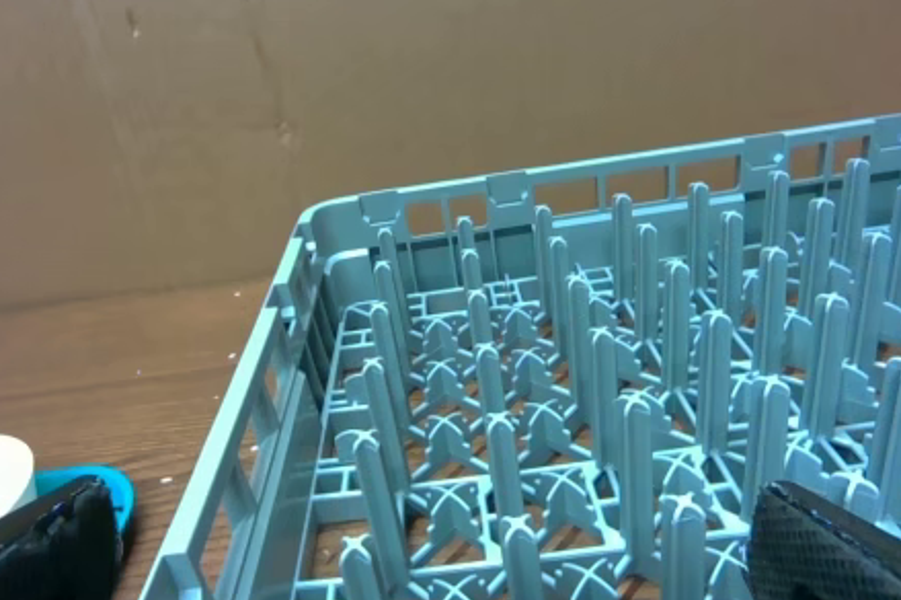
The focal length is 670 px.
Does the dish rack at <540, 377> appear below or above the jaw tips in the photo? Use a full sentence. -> The dish rack at <540, 377> appears above the jaw tips in the photo.
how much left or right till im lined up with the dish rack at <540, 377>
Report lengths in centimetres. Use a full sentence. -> Lining my fingers up with the dish rack at <540, 377> takes a sideways move of 6.4 cm right.
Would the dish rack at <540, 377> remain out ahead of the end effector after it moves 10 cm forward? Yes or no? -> yes
